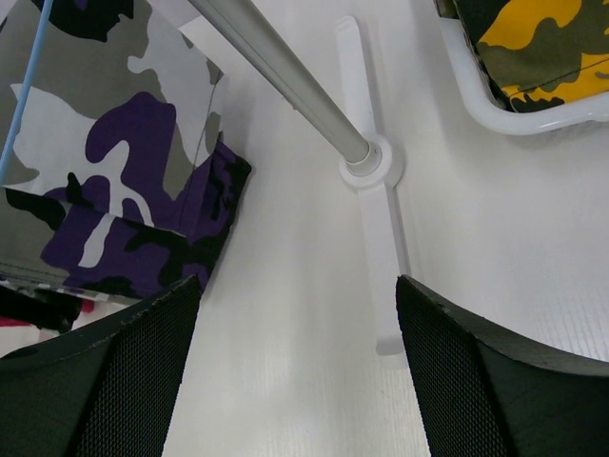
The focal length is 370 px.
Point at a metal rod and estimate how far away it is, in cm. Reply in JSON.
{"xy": [238, 19], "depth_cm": 19.0}
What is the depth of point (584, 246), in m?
0.276
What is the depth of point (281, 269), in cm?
39.7
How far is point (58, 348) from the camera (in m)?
0.077
